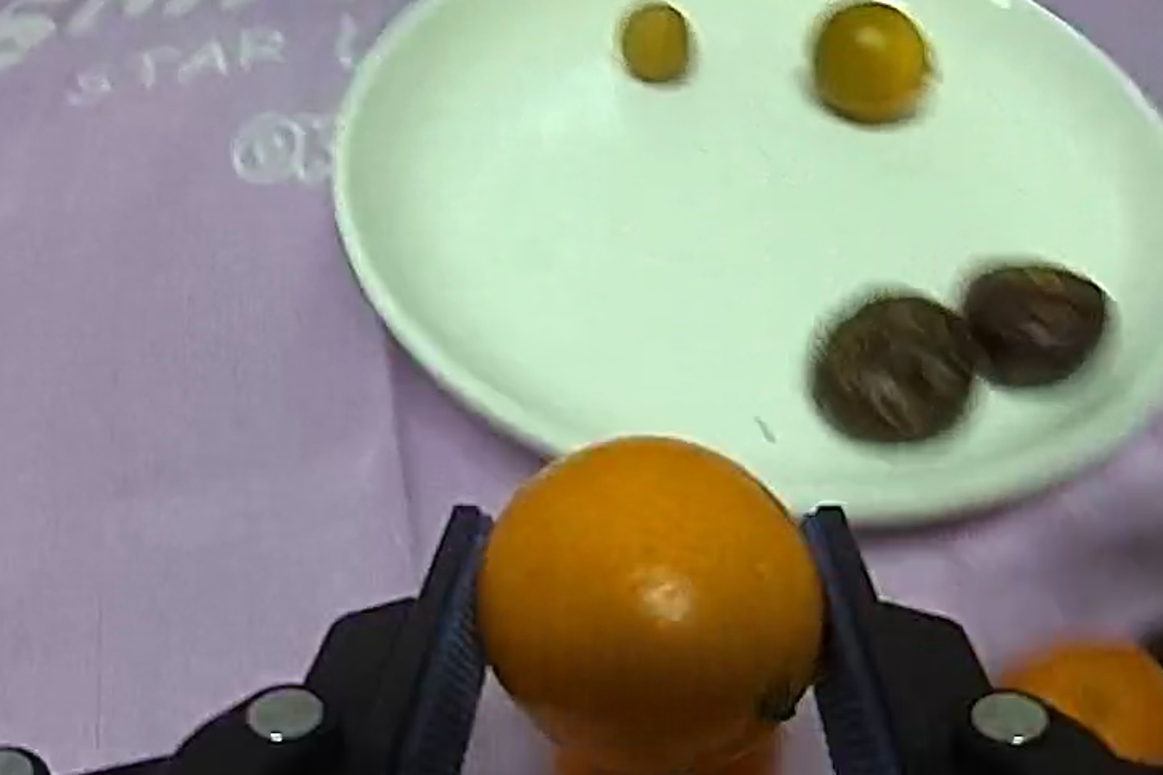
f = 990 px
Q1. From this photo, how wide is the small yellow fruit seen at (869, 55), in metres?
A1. That'd be about 0.039 metres.

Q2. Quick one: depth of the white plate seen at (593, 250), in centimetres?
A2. Roughly 28.0 centimetres.

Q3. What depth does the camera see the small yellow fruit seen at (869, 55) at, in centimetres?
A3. Depth: 30.0 centimetres.

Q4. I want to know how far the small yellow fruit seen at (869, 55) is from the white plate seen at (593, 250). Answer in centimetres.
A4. Estimated: 10.8 centimetres.

